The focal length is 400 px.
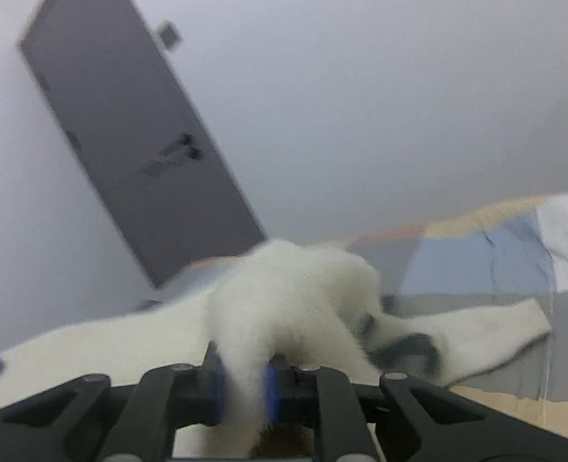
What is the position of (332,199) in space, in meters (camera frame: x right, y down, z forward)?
(0.166, -0.109, 1.361)

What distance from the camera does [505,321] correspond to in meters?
0.417

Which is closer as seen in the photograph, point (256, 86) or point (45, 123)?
point (256, 86)

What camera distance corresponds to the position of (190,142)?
1525 millimetres

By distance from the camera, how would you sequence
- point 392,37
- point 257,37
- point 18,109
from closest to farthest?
point 392,37 < point 257,37 < point 18,109

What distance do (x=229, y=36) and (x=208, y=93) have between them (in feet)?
0.781

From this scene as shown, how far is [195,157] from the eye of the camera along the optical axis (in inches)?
61.07

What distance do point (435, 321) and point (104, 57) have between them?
164.3cm

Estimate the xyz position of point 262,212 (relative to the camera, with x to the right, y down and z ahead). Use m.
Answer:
(-0.084, -0.072, 1.538)

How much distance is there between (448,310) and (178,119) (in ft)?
4.231

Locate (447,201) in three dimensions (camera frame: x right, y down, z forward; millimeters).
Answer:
(506, -97, 1156)

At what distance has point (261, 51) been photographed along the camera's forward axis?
1.191 metres

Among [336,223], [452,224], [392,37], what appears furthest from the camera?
[336,223]

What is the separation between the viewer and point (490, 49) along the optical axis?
874 mm

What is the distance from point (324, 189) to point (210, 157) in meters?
0.473

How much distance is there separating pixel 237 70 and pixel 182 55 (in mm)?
241

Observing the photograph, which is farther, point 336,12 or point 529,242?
point 336,12

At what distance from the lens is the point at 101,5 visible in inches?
53.00

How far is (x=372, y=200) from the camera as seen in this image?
50.67 inches

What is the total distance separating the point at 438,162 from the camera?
1112 mm

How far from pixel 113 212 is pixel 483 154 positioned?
1783 millimetres

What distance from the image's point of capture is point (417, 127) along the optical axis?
3.584 feet
